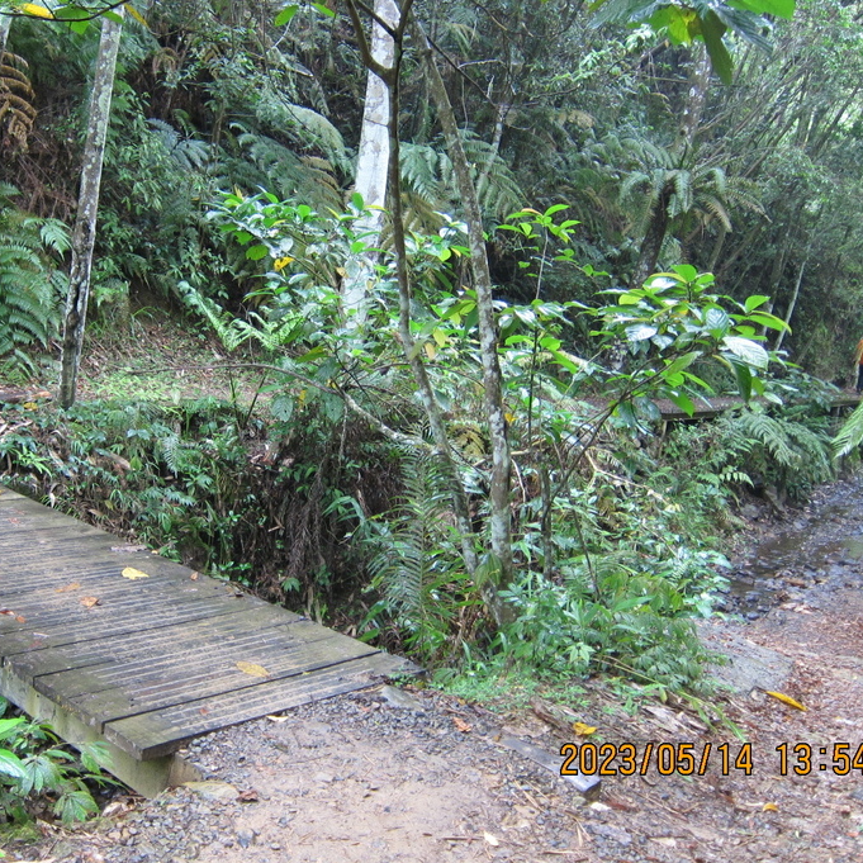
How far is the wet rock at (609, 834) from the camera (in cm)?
231.4
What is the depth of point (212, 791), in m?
2.379
